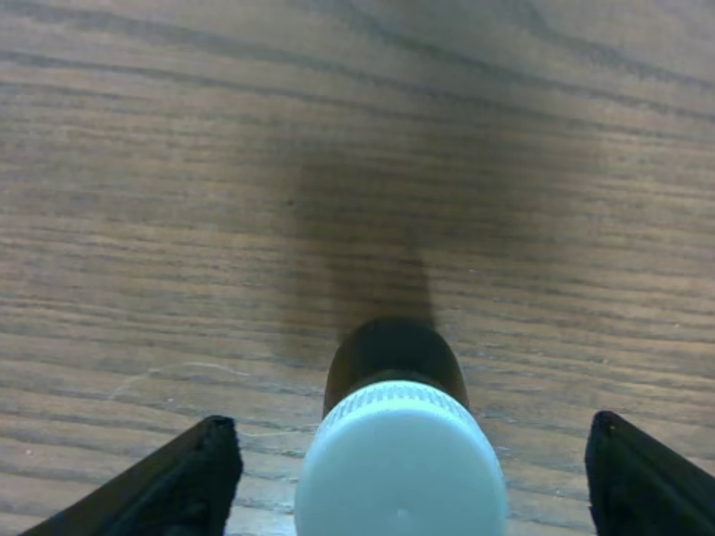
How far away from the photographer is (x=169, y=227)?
0.186 metres

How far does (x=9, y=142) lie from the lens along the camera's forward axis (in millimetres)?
195

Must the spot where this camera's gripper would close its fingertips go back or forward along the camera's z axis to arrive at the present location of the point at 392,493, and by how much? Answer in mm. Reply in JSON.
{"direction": "back", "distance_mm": 31}

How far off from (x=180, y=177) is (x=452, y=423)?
156mm

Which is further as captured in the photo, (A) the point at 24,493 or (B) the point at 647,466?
(A) the point at 24,493

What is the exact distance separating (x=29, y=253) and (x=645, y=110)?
0.240 meters

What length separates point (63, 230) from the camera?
0.189 m

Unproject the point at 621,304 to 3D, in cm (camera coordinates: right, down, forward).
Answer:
(9.8, 1.4, 17.1)

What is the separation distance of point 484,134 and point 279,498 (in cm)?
15.3

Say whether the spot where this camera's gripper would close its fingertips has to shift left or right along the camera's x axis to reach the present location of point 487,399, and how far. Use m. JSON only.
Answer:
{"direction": "right", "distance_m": 0.039}

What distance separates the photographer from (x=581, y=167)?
178 mm

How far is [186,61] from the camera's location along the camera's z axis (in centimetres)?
19.4

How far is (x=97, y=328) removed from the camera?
0.184 meters

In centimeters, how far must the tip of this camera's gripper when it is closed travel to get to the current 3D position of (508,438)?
9.1

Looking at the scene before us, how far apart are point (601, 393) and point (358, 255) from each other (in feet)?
0.335

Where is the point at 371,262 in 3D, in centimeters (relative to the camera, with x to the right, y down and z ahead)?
(0.6, -0.2, 17.9)

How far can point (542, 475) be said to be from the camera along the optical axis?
0.545 ft

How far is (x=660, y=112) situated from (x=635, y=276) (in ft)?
0.217

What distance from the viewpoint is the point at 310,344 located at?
0.177 meters

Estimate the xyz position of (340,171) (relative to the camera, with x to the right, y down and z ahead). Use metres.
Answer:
(-0.006, -0.036, 0.184)

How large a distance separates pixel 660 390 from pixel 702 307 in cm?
3.5

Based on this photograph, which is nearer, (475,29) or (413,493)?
(413,493)

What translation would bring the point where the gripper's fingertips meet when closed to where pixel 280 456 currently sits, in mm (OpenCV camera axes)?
(-35, 33, 79)

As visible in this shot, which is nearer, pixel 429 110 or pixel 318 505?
pixel 318 505

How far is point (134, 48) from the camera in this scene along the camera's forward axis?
0.196m
